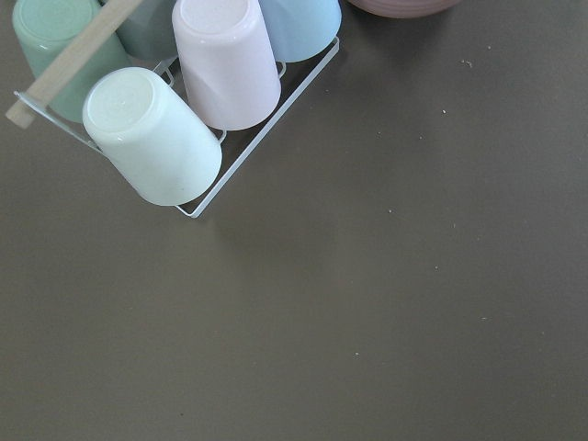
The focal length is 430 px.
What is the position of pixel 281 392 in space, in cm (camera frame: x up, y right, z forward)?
(-15.2, -1.2, 38.3)

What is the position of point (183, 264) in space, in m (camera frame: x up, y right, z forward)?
(-0.039, -0.106, 0.409)

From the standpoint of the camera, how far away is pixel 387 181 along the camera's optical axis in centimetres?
40.6

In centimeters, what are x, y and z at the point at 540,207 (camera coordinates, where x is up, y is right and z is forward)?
(1.5, 22.6, 39.1)

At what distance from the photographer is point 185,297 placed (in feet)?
1.324

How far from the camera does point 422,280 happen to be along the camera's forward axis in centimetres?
38.9

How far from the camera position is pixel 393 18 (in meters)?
0.431

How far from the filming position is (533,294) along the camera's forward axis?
14.96 inches

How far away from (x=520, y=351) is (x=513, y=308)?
37 millimetres

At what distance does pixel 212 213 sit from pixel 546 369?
0.330 metres

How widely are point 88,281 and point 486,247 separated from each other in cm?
37.6

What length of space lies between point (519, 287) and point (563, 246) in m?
0.055

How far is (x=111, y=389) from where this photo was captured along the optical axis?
15.58 inches

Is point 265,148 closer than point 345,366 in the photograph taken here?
No

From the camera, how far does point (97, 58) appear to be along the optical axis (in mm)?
297

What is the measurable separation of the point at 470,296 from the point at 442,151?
137 millimetres

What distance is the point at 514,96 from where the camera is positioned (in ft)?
1.342

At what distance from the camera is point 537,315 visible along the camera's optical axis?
0.377 meters

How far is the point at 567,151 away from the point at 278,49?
0.283 m

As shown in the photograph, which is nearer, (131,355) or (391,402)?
(391,402)
